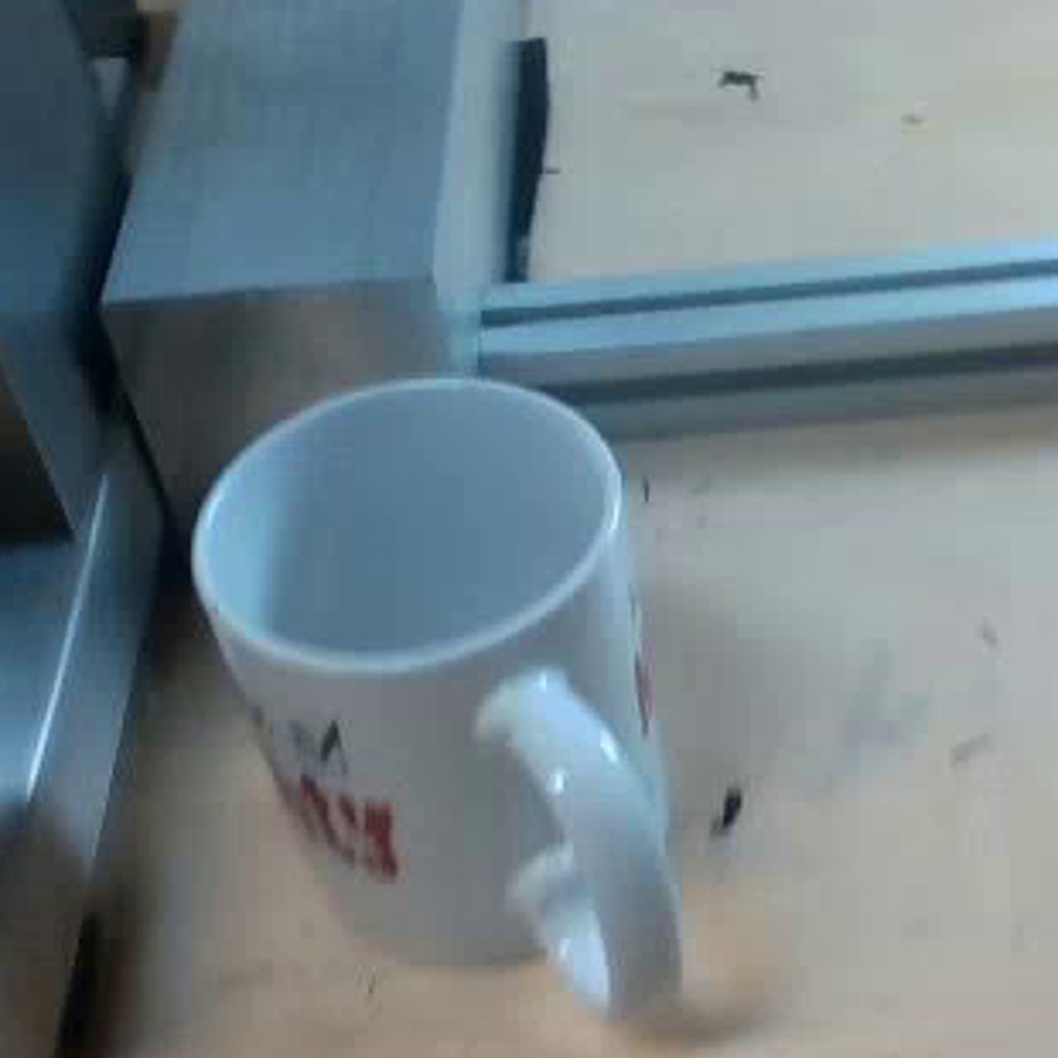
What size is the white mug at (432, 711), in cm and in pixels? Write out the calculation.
Actual size ≈ 11.7 cm
Edges: (386, 387), (469, 962)
Size in pixels = √((469 - 386)² + (962 - 387)²) = 581 px
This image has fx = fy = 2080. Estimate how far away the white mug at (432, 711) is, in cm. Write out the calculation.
Distance = focal length × actual size / size in pixels = 2080 × 11.7 / 581 = 41.9 cm
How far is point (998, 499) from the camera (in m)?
0.512
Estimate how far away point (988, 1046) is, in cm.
41.1
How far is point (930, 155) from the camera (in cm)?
61.1
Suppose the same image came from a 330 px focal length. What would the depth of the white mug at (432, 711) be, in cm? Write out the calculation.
Distance = focal length × actual size / size in pixels = 330 × 11.7 / 581 = 6.6 cm
